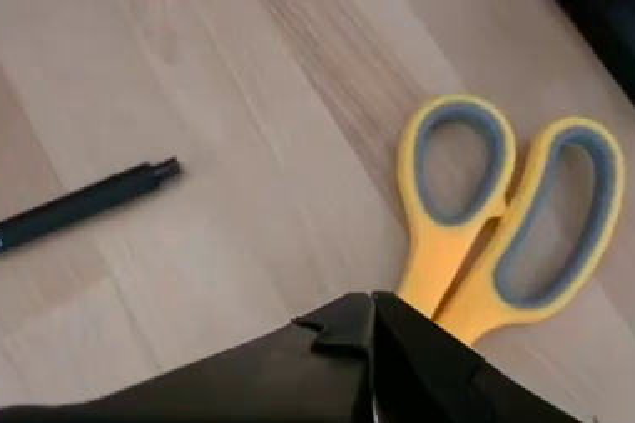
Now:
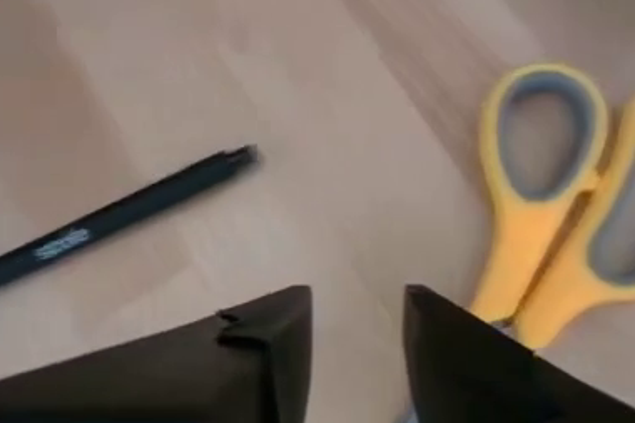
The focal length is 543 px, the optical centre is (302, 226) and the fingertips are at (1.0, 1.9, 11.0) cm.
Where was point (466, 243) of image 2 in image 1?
[382, 263]
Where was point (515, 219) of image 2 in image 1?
[428, 242]
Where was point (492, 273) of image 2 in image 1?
[405, 293]
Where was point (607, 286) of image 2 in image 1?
[510, 309]
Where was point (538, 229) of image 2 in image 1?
[450, 253]
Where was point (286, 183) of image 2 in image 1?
[210, 197]
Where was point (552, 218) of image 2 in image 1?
[462, 242]
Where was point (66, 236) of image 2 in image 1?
out of view
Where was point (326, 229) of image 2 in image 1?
[249, 245]
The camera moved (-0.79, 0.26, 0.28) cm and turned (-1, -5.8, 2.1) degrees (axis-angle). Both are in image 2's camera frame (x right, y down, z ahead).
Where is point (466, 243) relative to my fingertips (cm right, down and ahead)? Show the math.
Match in image 1: (382, 263)
Lens distortion: small
Without the rotation = (382, 263) rotated by (1, 5.8, -2.1) degrees = (440, 250)
Shift in x = 440 - 466 = -26 px
Pixels from centre = 440 - 302 = 138 px
Depth = (focal length × move right - pixels from centre × move ahead) / shift = (543 × (-0.79) - 138 × 0.28) / (-26) = (-428.97 - 38.64) / (-26) = -467.61 / (-26) = 18.0 cm
Right of the camera = (x - centre x) × depth / focal length = (466 - 302) × 18.0 / 543 = 5.4 cm
Down from the camera = (y - centre y) × depth / focal length = (243 - 226) × 18.0 / 543 = 0.6 cm
From the fingertips = (right, down, depth) - fingertips = (5.4, 0.6, 18.0) - (1.0, 1.9, 11.0) = (4.4, -1.3, 7.0) cm
Would the fingertips close on that exact spot? no
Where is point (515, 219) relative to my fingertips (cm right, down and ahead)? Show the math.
Match in image 1: (428, 242)
Lens distortion: small
Without the rotation = (428, 242) rotated by (1, 5.8, -2.1) degrees = (488, 227)
Shift in x = 488 - 515 = -27 px
Pixels from centre = 488 - 302 = 186 px
Depth = (focal length × move right - pixels from centre × move ahead) / shift = (543 × (-0.79) - 186 × 0.28) / (-27) = (-428.97 - 52.08) / (-27) = -481.05 / (-27) = 17.8 cm
Right of the camera = (x - centre x) × depth / focal length = (515 - 302) × 17.8 / 543 = 7.0 cm
Down from the camera = (y - centre y) × depth / focal length = (219 - 226) × 17.8 / 543 = -0.2 cm
From the fingertips = (right, down, depth) - fingertips = (7.0, -0.2, 17.8) - (1.0, 1.9, 11.0) = (6.0, -2.1, 6.8) cm
Would the fingertips close on that exact spot? no
